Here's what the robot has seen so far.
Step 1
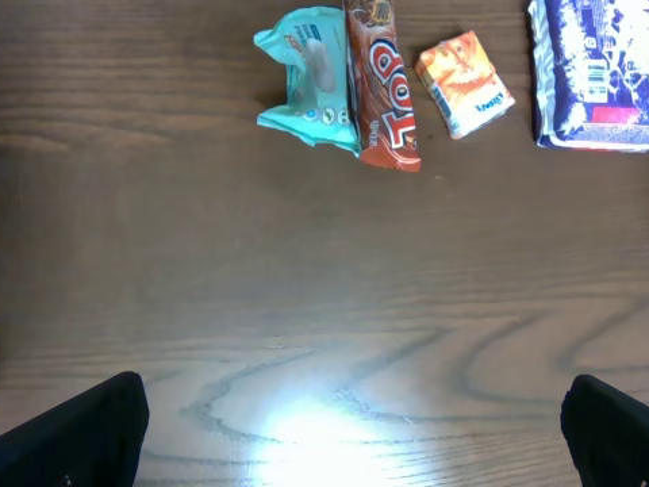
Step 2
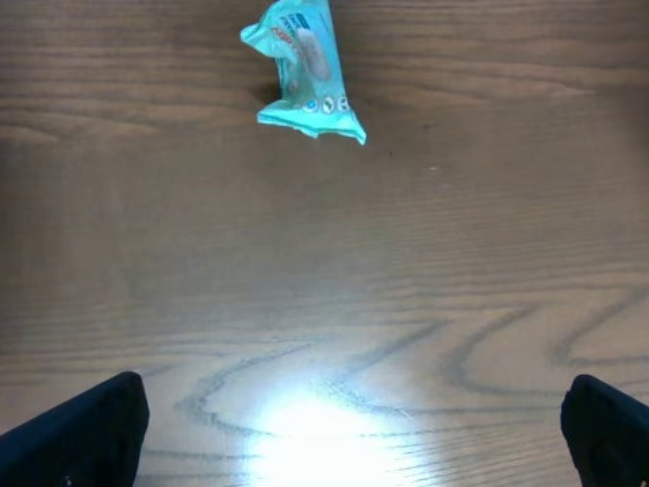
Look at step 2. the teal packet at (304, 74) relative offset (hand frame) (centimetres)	left: 3.4, up: 4.3 and forward: 26.6
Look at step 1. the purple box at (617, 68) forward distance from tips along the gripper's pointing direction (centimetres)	28.7
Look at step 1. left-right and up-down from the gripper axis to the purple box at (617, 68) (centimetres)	right: 20.2 and up: 4.7
